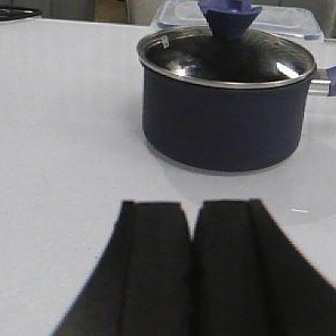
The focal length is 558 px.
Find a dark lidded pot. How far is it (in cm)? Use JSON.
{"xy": [227, 99], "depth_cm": 47.3}
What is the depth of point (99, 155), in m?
0.529
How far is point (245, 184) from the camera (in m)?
0.498
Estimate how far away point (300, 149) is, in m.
0.565
